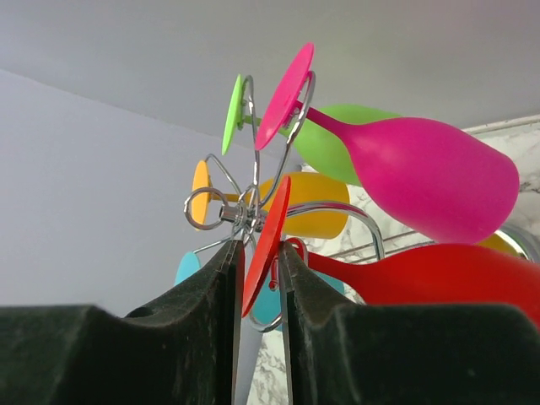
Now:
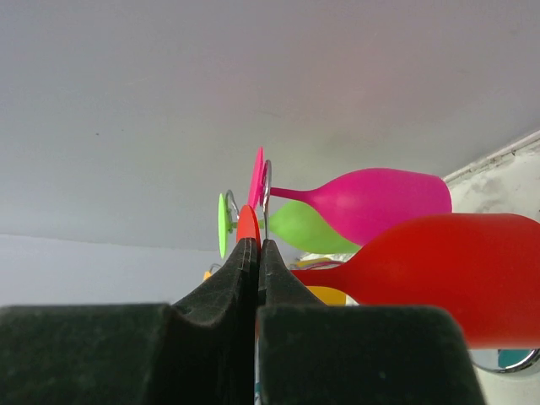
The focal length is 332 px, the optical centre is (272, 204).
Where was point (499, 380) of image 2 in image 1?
hidden
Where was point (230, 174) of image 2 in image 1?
[255, 49]
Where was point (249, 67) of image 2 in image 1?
out of view
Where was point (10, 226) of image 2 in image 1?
out of view
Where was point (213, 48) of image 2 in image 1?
out of view
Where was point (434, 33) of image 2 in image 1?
out of view
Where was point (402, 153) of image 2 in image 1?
[481, 76]
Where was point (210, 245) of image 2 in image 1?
[210, 130]
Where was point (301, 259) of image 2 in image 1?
[303, 167]
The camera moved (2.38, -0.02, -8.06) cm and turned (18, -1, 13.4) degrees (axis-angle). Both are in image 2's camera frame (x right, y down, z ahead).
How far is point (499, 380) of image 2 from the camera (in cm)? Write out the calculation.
Same point in image 1: hidden, so can't triangulate
Depth ≈ 39.7 cm
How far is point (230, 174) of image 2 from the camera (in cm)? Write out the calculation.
Same point in image 1: (255, 49)
Lens distortion: small
Corrected for the turn = (255, 49) rotated by (-18, 1, -13.4) degrees = (241, 169)
Parallax in x = 241 - 230 = 11 px
Pixels from centre = 241 - 272 = -31 px
Depth = (focal length * move right - pixels from centre * move ahead) / parallax = (332 * 2.38 - (-31) * (-8.06)) / 11 = (790.16 - 249.86) / 11 = 540.3 / 11 = 49.1 cm
